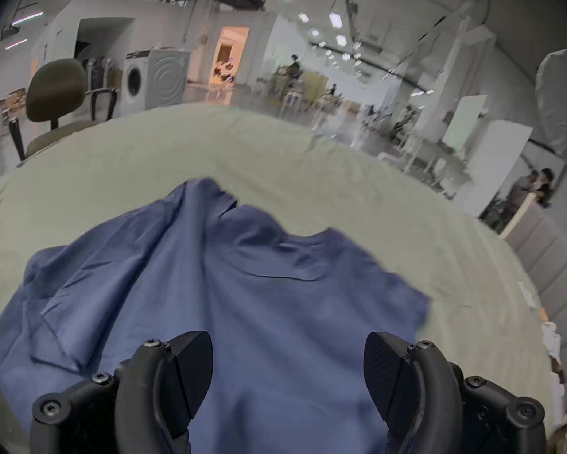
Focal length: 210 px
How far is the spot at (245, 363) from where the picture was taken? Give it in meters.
0.138 meters.
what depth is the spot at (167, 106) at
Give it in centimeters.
67.5 centimeters from the camera.
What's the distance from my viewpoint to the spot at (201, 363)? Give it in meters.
The depth is 0.088 meters.
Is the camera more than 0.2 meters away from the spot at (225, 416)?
No
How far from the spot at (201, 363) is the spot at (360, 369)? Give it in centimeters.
Around 13.7 centimeters, point to point.
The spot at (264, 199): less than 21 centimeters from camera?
No
